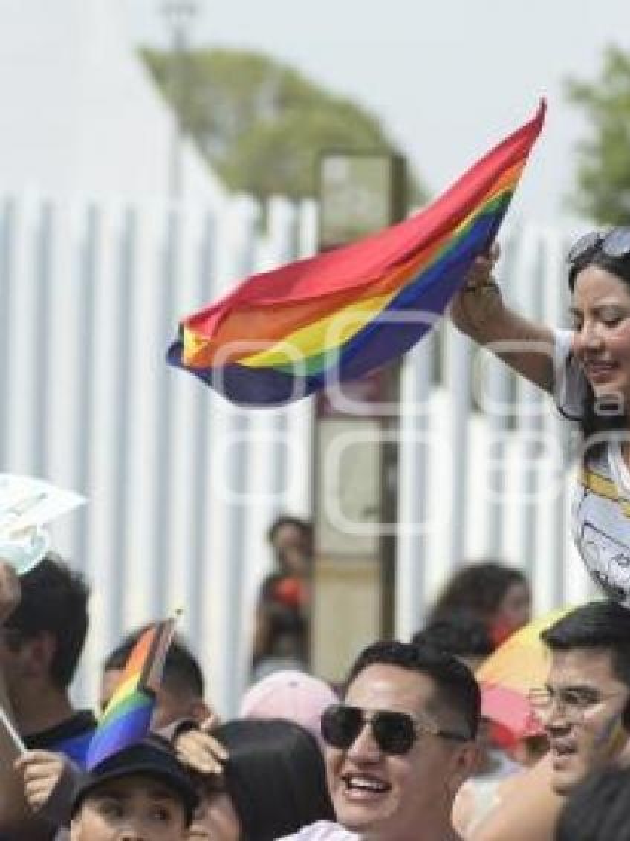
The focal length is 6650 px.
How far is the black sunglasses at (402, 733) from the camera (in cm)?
1275.0
